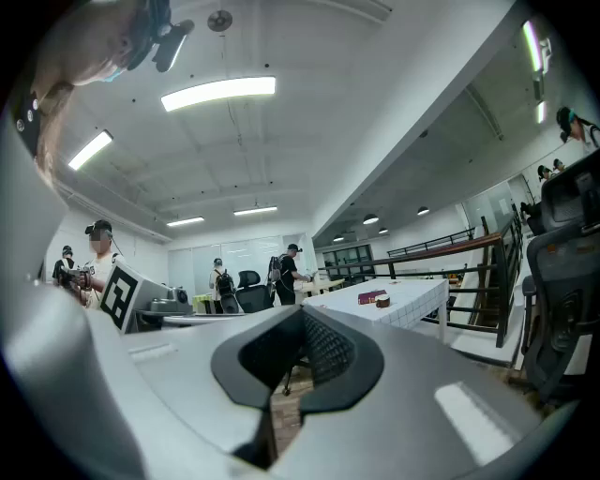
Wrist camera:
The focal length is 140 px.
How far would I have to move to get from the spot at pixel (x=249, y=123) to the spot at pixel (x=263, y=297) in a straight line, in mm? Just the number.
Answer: 2952
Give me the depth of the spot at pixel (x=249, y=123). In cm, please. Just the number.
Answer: 215.3
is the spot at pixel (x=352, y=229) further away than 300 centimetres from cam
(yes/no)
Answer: yes
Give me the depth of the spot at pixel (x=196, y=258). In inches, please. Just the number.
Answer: 167.8
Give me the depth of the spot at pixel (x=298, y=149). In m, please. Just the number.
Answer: 3.007
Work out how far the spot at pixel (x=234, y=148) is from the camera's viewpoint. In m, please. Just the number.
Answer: 2.633
